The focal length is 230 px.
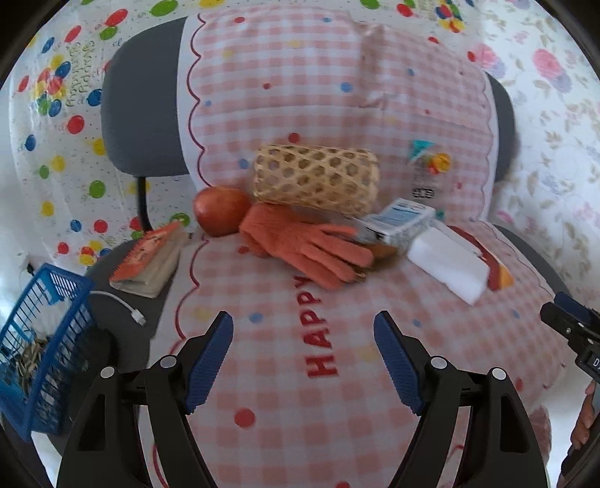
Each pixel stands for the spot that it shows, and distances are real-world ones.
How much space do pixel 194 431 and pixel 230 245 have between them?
0.716ft

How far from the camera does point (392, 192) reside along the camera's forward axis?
1.165 feet

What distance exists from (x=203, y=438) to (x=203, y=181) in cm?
31.7

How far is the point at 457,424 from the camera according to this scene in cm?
11.8

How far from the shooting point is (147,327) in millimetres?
179

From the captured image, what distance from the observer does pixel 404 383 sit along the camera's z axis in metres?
0.071

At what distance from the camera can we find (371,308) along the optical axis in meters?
0.201

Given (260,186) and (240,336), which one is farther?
(260,186)

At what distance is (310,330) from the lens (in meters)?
0.189

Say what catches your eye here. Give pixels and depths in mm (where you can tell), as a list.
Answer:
- white cable (137,317)
- blue wire basket (41,345)
- pink checked cloth (311,375): 157 mm
- red-orange wrapper (495,267): 258 mm
- apple (221,210): 281 mm
- white foam block (448,265): 217 mm

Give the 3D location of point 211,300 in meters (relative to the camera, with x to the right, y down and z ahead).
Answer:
(-0.090, 0.044, 0.216)

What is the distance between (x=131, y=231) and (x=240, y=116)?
0.407 metres

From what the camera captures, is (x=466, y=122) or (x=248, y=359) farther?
(x=466, y=122)

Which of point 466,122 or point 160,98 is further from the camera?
point 466,122

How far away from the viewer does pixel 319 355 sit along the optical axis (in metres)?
0.170

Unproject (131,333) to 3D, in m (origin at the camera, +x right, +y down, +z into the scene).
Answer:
(-0.165, 0.075, 0.170)

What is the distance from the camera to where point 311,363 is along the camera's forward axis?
0.166m

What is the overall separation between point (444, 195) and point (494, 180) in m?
0.162
